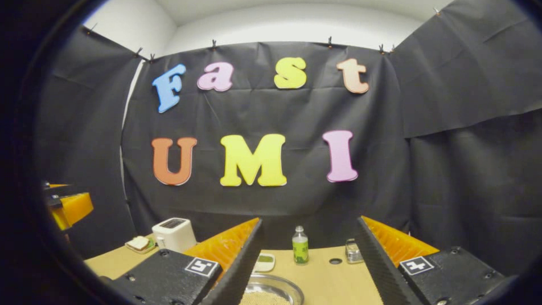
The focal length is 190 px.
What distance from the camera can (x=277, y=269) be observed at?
0.598 metres

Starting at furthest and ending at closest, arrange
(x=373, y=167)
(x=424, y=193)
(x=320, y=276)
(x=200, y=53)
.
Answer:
(x=200, y=53)
(x=373, y=167)
(x=424, y=193)
(x=320, y=276)

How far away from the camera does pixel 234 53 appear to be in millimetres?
1058

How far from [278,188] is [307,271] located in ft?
1.646

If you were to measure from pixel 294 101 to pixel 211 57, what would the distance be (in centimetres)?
66.3

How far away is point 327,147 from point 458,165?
678 mm

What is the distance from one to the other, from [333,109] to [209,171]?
803 millimetres

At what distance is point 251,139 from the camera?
1.000 metres

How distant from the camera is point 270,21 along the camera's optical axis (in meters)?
1.364

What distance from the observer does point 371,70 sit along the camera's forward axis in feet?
3.231

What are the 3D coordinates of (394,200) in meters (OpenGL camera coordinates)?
(0.675, -0.317, -0.820)

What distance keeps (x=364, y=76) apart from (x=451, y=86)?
0.610 metres

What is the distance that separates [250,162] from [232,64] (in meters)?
0.723

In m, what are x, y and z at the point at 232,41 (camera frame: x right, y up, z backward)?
(-0.354, 0.963, -1.164)

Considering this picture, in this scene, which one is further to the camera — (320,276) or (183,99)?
(183,99)

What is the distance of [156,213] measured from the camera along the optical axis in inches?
34.63

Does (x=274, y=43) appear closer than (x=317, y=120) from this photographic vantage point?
No

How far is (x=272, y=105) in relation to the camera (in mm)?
1032

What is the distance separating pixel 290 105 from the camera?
1.021 m

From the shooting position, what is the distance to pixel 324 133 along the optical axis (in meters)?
0.966

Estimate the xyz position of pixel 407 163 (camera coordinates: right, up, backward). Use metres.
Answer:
(0.768, -0.075, -0.834)

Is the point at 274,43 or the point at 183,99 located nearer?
the point at 183,99

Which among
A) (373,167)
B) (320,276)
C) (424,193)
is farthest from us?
(373,167)
